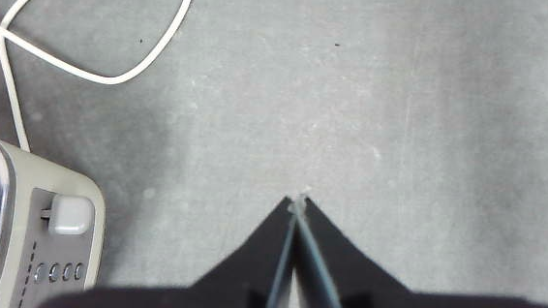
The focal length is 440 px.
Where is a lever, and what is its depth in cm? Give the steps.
Location: (68, 214)
Edge pixels: (64, 234), (69, 195)
Size in pixels = sqrt((69 - 64)^2 + (234 - 195)^2) = 39 px
Real size: about 2.7 cm
Depth = focal length * real size / size in pixels = 440 * 2.7 / 39 = 30.5 cm
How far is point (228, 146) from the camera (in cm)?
47.0
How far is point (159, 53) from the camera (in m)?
0.496
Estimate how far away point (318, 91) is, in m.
0.494
